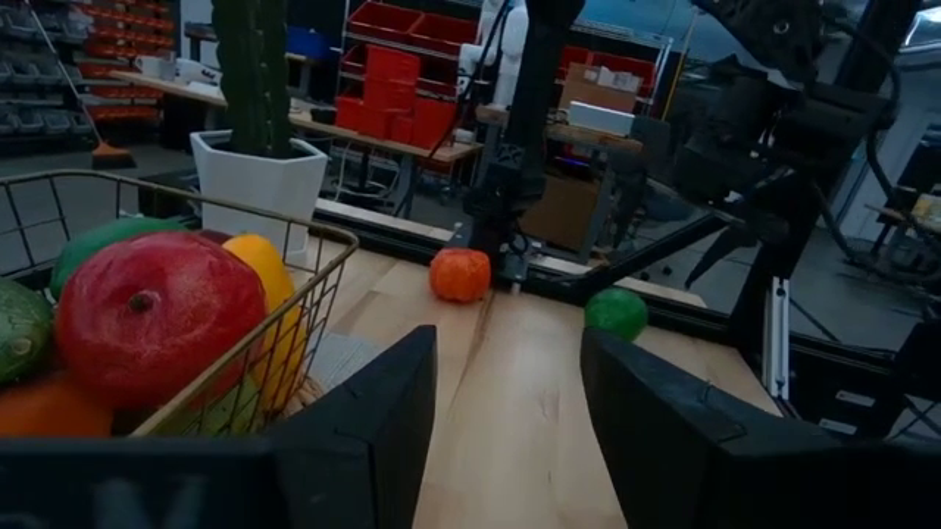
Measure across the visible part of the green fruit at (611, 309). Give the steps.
Actual span ≈ 6.8 cm
Opposite edges: (588, 302), (645, 321)
Span in pixels = √((645 − 588)² + (321 − 302)²) = 60 px
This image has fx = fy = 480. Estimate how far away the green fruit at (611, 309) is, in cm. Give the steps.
Distance from the camera = focal length × actual span / span in pixels = 480 × 6.8 / 60 = 54.4 cm
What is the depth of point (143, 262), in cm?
20.6
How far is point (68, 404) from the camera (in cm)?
20.3
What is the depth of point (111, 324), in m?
0.19
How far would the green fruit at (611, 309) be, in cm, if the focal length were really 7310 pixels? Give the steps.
Distance from the camera = focal length × actual span / span in pixels = 7310 × 6.8 / 60 = 828.5 cm
